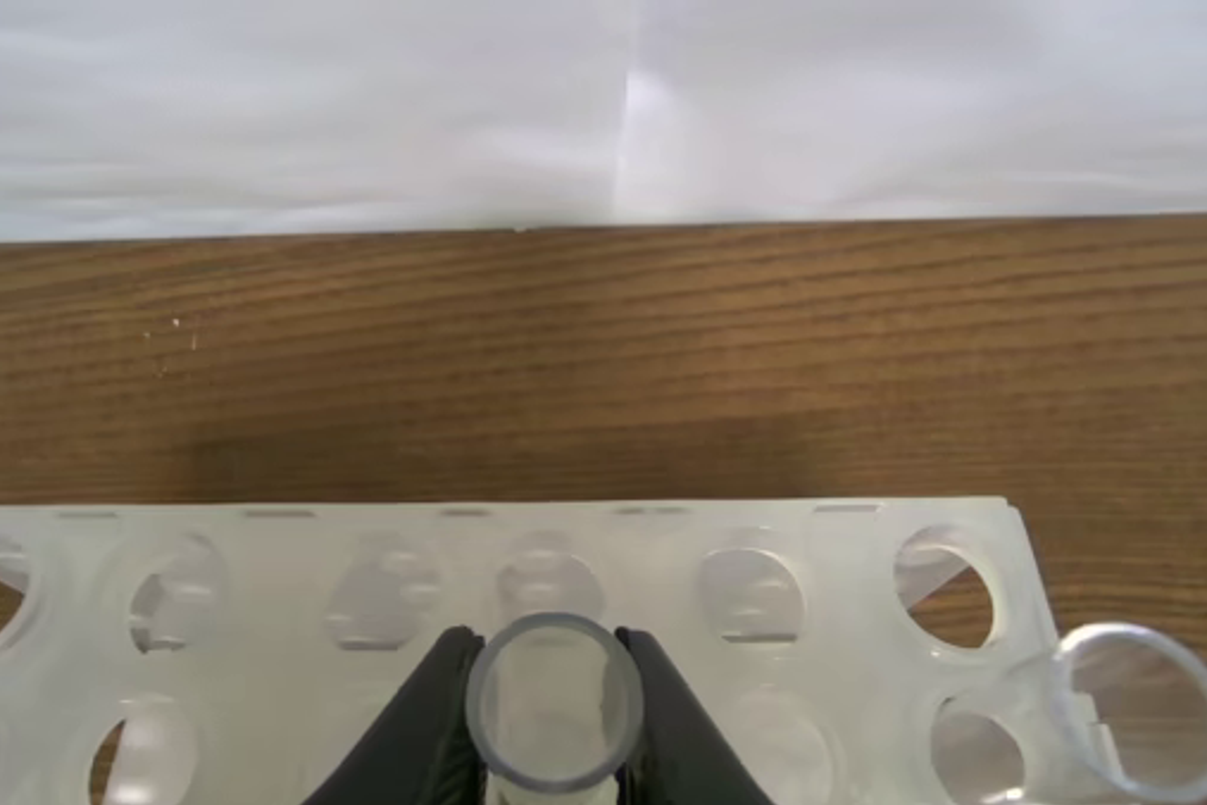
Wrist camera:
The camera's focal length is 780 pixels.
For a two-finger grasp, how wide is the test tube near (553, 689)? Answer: 1.7 cm
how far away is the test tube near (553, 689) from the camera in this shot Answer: 8.0 cm
